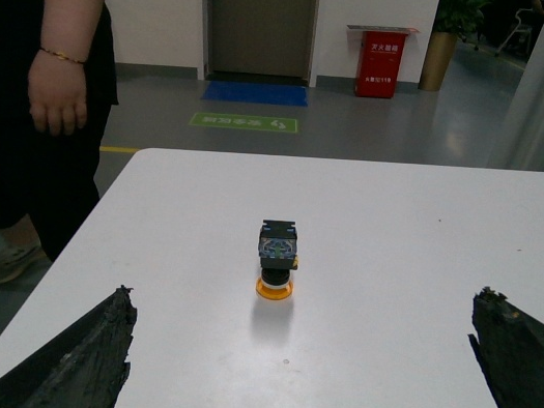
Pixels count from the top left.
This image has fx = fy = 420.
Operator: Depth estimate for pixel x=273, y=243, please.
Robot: ~376 mm
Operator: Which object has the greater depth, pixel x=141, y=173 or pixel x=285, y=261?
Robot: pixel x=141, y=173
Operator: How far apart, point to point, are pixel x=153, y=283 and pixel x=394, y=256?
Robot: ~277 mm
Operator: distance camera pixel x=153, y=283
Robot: ~422 mm
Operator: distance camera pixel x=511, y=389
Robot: ~86 mm
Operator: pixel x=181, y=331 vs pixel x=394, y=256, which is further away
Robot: pixel x=394, y=256
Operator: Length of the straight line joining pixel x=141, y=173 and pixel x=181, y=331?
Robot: ~366 mm
